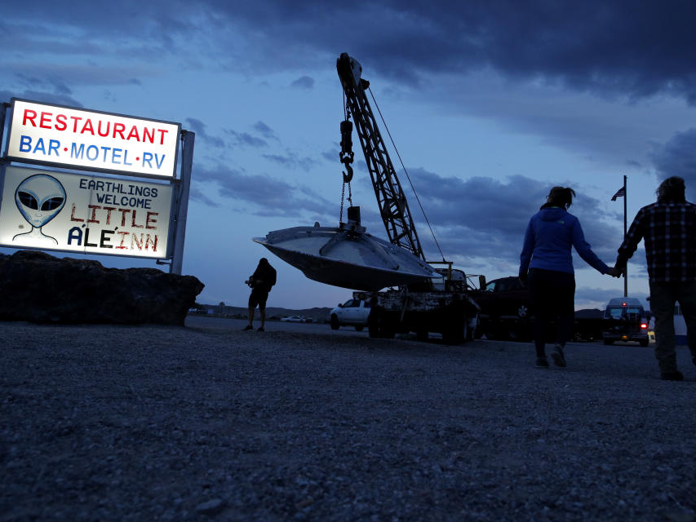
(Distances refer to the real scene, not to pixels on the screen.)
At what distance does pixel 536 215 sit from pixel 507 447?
170 inches

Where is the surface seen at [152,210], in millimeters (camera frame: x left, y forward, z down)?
(4282, 12162, -1103)

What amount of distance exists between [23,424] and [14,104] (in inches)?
451

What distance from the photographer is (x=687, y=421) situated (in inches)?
121

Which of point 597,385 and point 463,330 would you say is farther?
point 463,330

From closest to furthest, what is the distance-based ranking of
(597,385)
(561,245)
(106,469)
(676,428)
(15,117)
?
1. (106,469)
2. (676,428)
3. (597,385)
4. (561,245)
5. (15,117)

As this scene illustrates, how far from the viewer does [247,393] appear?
11.8 ft

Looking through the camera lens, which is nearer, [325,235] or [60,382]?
[60,382]

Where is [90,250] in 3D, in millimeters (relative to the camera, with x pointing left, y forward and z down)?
(5483, 11816, -216)

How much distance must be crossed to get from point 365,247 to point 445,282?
5248 mm

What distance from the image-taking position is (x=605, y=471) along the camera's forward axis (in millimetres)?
2105

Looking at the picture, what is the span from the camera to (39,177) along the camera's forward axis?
11.6 metres

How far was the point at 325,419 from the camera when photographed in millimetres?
2911

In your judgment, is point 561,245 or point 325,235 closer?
point 561,245

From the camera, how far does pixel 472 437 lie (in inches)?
103

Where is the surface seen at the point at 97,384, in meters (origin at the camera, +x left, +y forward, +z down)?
(1.61, 3.57, 0.80)

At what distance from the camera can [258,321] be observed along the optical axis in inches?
1280

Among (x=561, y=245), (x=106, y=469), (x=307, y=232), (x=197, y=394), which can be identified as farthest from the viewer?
(x=307, y=232)

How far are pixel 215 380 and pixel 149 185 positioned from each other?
9.15 m

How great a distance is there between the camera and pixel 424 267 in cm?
1031

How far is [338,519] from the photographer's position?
5.43 feet

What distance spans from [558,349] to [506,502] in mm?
4630

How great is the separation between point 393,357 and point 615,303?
62.0 ft
